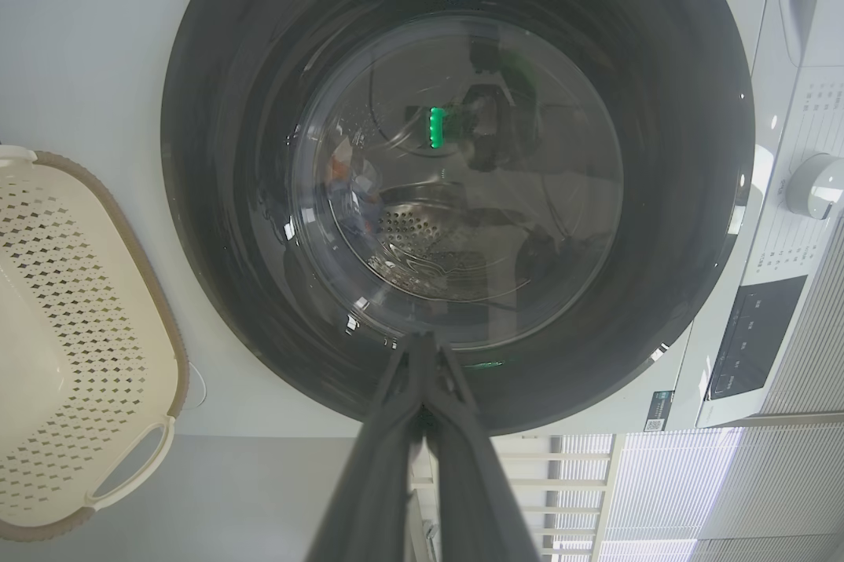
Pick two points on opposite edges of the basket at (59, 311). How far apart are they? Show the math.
Physical size ≈ 30.4 cm
Endpoints: (59, 156), (59, 534)
Size in pixels = 534 − 156 = 378 px
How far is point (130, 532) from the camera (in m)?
0.48
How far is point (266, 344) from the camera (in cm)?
36.4
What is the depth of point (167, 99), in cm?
28.7
